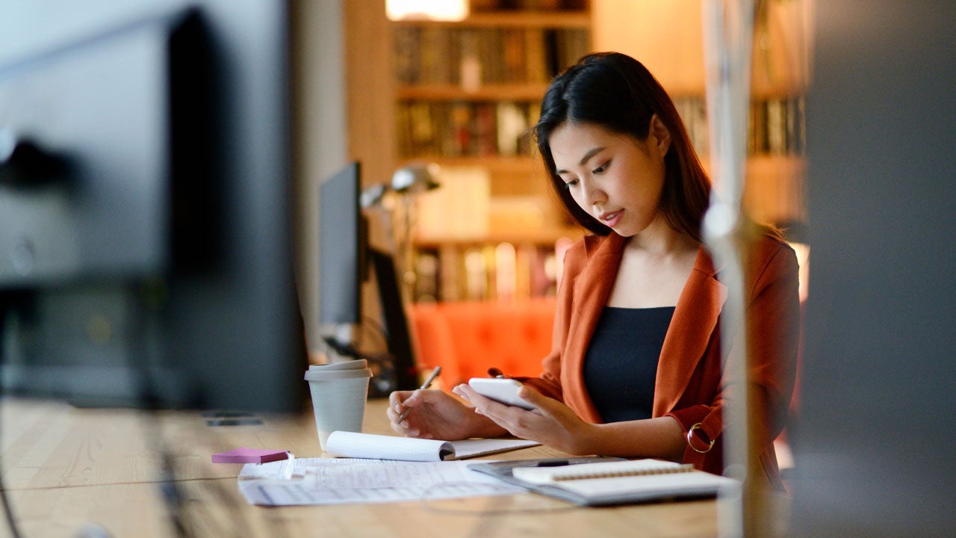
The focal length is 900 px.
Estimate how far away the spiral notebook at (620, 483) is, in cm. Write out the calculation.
Opposite edges: (504, 483), (738, 483)
True size ≈ 23.5 cm
Apparent size = 738 − 504 = 234 px
Distance from the camera = focal length × true size / apparent size = 900 × 23.5 / 234 = 90.4 cm
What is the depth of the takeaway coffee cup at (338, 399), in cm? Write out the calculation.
Opposite edges: (323, 364), (323, 450)
True size ≈ 12.9 cm
Apparent size = 450 − 364 = 86 px
Distance from the camera = focal length × true size / apparent size = 900 × 12.9 / 86 = 135.0 cm
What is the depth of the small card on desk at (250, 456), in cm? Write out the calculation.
Opposite edges: (211, 455), (288, 455)
True size ≈ 10.1 cm
Apparent size = 288 − 211 = 77 px
Distance from the camera = focal length × true size / apparent size = 900 × 10.1 / 77 = 118.1 cm
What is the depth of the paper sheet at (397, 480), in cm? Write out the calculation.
Opposite edges: (245, 500), (523, 489)
True size ≈ 31.0 cm
Apparent size = √((523 − 245)² + (500 − 489)²) = 278 px
Distance from the camera = focal length × true size / apparent size = 900 × 31.0 / 278 = 100.4 cm
